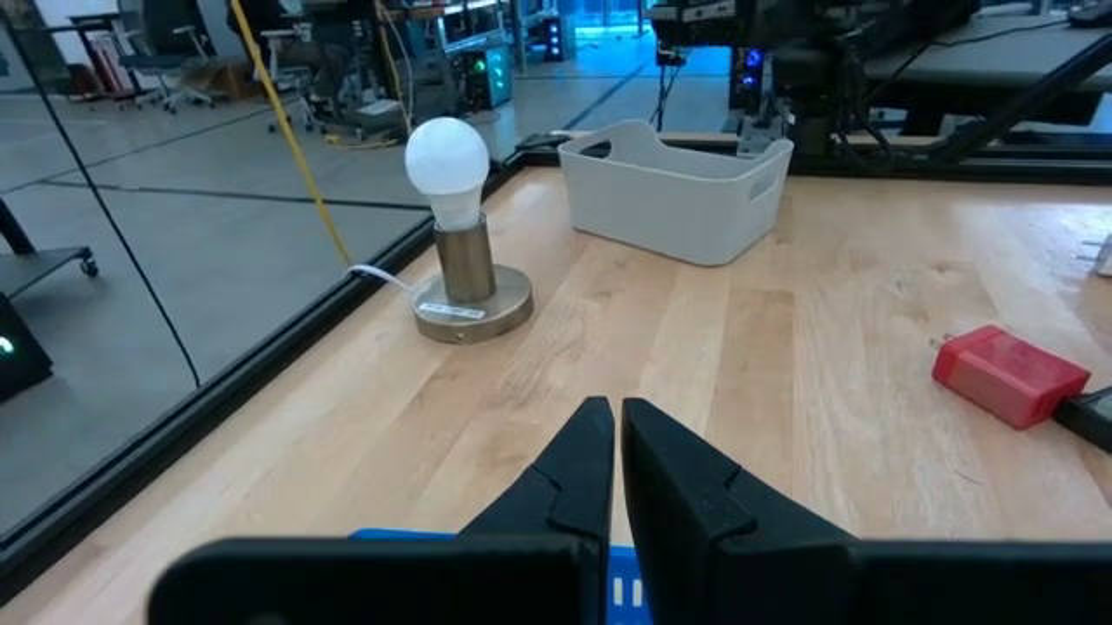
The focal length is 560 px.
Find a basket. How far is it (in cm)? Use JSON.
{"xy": [685, 202], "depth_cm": 47.2}
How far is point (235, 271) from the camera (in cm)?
243.9
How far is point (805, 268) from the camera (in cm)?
49.0
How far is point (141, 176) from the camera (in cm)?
384.8
